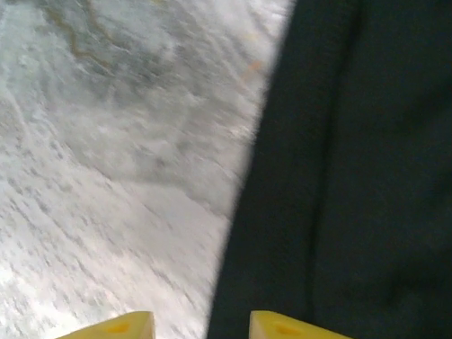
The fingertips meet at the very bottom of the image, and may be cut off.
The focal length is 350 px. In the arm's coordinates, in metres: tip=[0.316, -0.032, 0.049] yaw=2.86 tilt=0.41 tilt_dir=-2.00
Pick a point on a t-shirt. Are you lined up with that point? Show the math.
T-shirt: at (373, 163)
Going straight down, the gripper lands at: (195, 290)
Gap right in the image: about 0.065 m
Gap up in the image: about 0.046 m
Image right, in the arm's axes = (cos(yaw), sin(yaw)) = (cos(2.86), sin(2.86)) = (-0.961, 0.278)
Image up, in the arm's axes = (-sin(yaw), cos(yaw)) = (-0.278, -0.961)
Move = gap right * image right + gap up * image up = 0.065 * (-0.961, 0.278) + 0.046 * (-0.278, -0.961) = (-0.075, -0.026) m
Target = tip + move = (0.316, -0.032) + (-0.075, -0.026) = (0.241, -0.058) m
Distance to move = sqrt((-0.075)^2 + (-0.026)^2) = 0.079 m
Lined up (within 0.02 m)? 0.079 >= 0.02, so no
